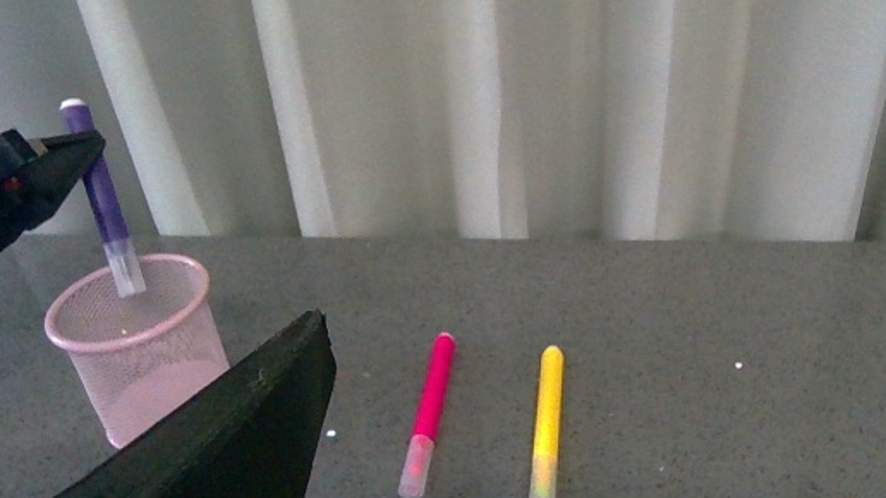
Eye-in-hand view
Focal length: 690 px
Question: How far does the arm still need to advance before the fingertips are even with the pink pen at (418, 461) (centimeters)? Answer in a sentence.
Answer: The gripper's remaining advance to be level with the pink pen at (418, 461) is 20.4 centimeters.

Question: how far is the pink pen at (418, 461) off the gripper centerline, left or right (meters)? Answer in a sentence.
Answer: Lining my fingers up with the pink pen at (418, 461) takes a sideways move of 0.088 meters to the left.

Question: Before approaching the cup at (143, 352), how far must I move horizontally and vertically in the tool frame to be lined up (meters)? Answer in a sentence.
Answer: The in-plane displacement from the gripper axis to the cup at (143, 352) amounts to 0.243 meters to the left and 0.214 meters down.

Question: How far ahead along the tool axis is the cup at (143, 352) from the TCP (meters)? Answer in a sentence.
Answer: Ignoring sideways offset, the cup at (143, 352) is ahead of the fingertips along the gripper's pointing direction by 0.215 meters.

